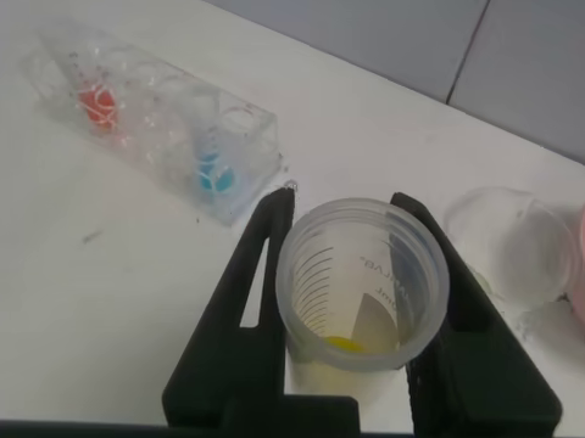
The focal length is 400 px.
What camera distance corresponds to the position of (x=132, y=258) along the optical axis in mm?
351

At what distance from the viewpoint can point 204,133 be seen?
0.329m

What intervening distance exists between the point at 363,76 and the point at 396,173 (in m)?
0.146

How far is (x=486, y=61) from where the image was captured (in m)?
0.376

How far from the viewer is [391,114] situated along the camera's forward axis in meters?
0.433

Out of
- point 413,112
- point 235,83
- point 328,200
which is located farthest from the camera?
point 235,83

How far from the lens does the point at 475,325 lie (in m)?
0.079

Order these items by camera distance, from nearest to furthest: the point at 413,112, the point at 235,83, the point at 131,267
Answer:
1. the point at 131,267
2. the point at 413,112
3. the point at 235,83

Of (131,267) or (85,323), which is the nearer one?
(85,323)

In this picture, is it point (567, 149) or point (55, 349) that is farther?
point (567, 149)

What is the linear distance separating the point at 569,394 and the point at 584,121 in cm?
24.7

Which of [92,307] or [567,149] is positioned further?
[567,149]

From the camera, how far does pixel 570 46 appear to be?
32.5 centimetres

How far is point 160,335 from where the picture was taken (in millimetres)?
314

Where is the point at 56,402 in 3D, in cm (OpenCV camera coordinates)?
(-17.2, 13.4, 29.1)

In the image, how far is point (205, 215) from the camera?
372mm

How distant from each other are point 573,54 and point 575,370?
0.856 feet

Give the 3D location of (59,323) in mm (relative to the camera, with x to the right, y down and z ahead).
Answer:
(-188, 84, 322)

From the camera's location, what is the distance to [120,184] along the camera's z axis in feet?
1.295

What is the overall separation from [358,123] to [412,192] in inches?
4.02

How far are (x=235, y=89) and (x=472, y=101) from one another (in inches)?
10.32

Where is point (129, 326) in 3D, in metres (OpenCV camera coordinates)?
(-0.130, 0.086, 0.319)

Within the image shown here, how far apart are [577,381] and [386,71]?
0.355 meters
